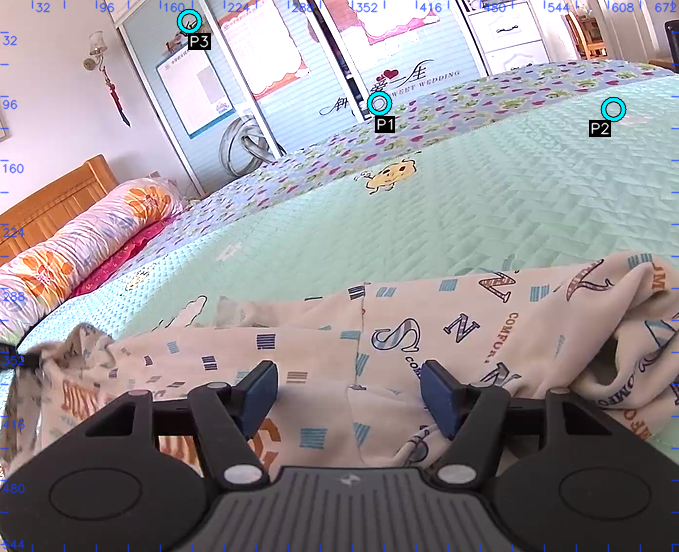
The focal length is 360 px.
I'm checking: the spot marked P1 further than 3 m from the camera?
no

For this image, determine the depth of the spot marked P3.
around 1.79 m

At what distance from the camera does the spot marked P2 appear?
around 0.33 m

